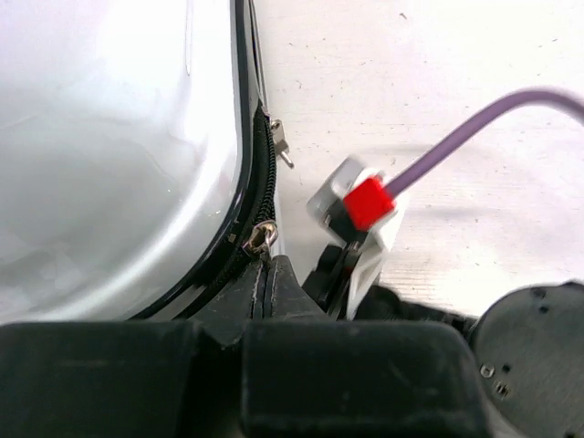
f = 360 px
Tell me how much more distant the point at (452, 126) is than the point at (281, 264).
(a) 21.0 cm
(b) 36.0 cm
(a)
Tell me how much more distant the point at (516, 231) is than the point at (364, 222).
(a) 55.4 cm
(b) 12.6 cm
(c) 26.4 cm
(d) 116.4 cm
(b)
I'd like the distance from the camera to the point at (502, 240).
(a) 30.2 cm
(b) 58.4 cm
(c) 15.6 cm
(a)
Give the 3D distance separating the point at (302, 148) and the point at (516, 231).
(a) 20.5 cm
(b) 14.1 cm
(a)
Tell me the distance between the point at (281, 264) and the point at (502, 240).
(a) 25.3 cm
(b) 52.4 cm
(a)
Give the depth of the point at (302, 148) relative to the camera.
(a) 16.9 cm
(b) 35.6 cm
(b)
I'd like the distance from the camera to the point at (438, 192).
(a) 20.9 cm
(b) 13.6 cm
(c) 32.2 cm
(c)
Could you tell me how far apart the point at (452, 126) and the point at (364, 222) really are?
(a) 35.0 cm
(b) 9.1 cm
(c) 14.3 cm
(d) 22.4 cm
(d)
